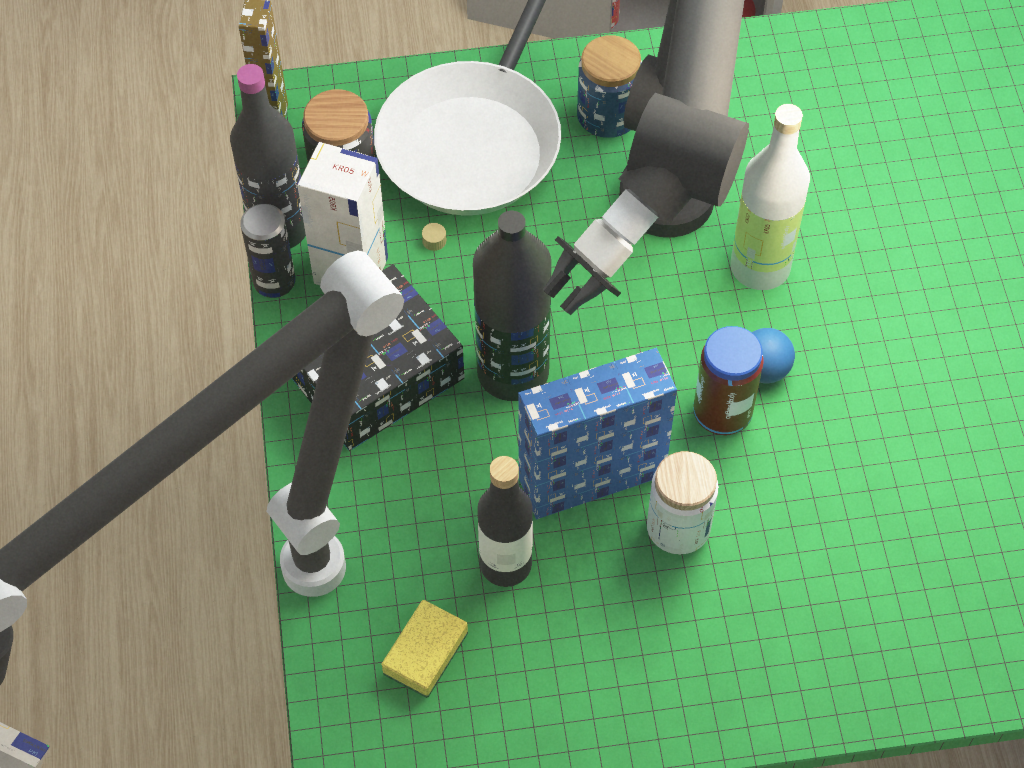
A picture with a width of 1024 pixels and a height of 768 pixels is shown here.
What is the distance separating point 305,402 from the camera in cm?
233.3

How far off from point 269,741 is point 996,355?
1.34 meters

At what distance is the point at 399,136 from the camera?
8.296 feet

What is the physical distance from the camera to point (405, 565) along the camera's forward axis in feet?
7.29

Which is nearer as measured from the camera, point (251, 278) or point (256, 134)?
point (256, 134)

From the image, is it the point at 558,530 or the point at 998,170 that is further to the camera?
the point at 998,170

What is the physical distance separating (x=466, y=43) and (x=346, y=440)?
1.68m

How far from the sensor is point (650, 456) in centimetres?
222.1

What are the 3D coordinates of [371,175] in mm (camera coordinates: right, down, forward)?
(-164, -243, 2257)

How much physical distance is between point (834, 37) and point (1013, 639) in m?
0.89

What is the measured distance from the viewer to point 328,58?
3.77 metres

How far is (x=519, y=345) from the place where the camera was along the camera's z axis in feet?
7.29

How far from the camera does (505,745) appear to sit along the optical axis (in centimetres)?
211.3

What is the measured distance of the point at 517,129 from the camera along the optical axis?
8.320 feet

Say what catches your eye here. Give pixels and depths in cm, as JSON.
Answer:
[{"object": "box", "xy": [342, 207], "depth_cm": 224.9}, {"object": "sponge", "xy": [425, 648], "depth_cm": 213.9}]

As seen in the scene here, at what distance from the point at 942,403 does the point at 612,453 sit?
0.43m

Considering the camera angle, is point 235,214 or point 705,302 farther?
point 235,214

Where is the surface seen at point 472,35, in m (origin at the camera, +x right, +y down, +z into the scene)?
(-0.078, -0.684, 3.798)
